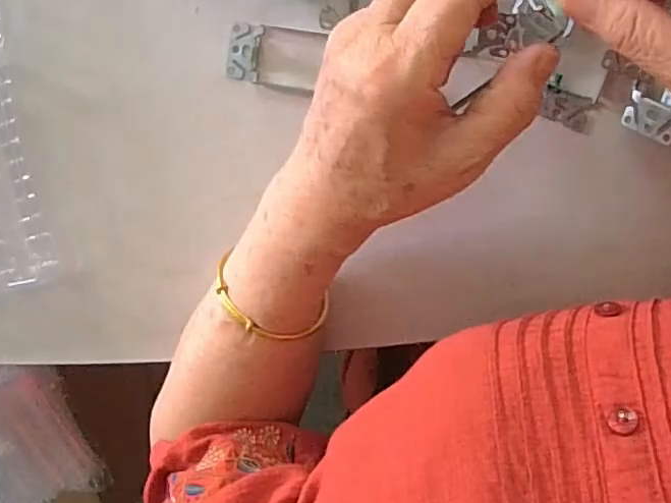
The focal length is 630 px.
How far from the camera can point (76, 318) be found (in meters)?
0.47

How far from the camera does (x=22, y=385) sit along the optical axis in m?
0.69

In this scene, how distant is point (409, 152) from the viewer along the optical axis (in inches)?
9.78

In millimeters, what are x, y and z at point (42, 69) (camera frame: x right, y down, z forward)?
(-207, -120, 386)

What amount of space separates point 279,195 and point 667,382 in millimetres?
193

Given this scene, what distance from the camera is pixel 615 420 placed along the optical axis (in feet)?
0.74

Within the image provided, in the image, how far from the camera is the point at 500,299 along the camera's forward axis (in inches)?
14.33

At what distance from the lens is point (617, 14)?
0.661 ft

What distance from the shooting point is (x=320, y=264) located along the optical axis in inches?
11.61

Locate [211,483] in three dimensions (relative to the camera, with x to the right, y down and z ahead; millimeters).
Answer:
(-70, 125, 318)

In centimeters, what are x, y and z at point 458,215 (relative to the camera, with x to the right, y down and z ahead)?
(7.0, -2.0, 35.3)

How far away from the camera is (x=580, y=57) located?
0.31 metres

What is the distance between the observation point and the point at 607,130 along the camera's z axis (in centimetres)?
32.1
